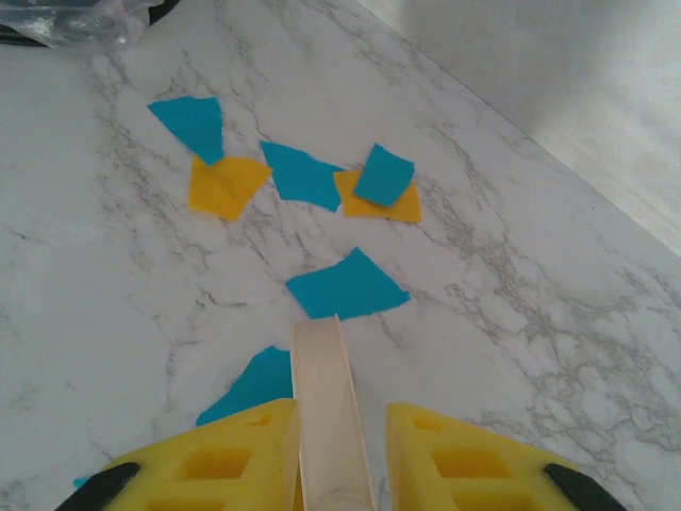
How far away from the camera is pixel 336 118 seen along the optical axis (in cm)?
33.7

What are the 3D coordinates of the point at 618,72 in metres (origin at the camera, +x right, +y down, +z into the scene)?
(0.216, -0.144, 0.322)

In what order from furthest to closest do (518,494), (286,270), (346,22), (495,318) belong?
1. (346,22)
2. (495,318)
3. (286,270)
4. (518,494)

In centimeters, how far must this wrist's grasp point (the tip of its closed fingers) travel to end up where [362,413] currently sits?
16.2

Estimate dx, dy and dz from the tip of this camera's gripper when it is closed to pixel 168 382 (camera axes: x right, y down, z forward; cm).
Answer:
(-9.2, 3.0, 12.9)

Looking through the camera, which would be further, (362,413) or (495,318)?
(495,318)

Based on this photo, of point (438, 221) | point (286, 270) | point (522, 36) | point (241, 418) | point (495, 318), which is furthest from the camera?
point (522, 36)

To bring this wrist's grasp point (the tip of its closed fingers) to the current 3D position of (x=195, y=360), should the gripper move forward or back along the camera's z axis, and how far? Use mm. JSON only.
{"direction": "forward", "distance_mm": 138}

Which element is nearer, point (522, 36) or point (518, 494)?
point (518, 494)

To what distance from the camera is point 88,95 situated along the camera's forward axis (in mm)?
279

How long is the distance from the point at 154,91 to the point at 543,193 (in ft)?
1.079

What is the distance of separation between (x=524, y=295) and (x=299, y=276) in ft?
0.572

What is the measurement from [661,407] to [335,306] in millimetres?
262

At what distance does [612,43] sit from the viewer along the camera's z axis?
0.312m

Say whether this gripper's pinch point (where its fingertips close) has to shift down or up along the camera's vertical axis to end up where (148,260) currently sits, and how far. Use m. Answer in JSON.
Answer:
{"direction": "up", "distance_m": 0.035}

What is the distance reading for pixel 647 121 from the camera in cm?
33.4

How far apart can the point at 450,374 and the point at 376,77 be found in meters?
0.260

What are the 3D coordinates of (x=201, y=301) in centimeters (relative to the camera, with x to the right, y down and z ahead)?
(-8.1, 2.5, 24.5)

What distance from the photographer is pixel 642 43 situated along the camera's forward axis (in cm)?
30.1

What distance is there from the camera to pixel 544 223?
1.175 feet

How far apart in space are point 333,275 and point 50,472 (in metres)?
0.178

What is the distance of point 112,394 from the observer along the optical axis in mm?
212

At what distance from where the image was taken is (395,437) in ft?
0.257

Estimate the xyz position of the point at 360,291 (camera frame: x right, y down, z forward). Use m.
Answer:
(0.013, 0.021, 0.278)

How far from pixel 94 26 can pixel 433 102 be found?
0.271 m

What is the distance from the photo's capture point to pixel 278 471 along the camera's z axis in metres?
0.068

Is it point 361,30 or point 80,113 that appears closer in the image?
point 80,113
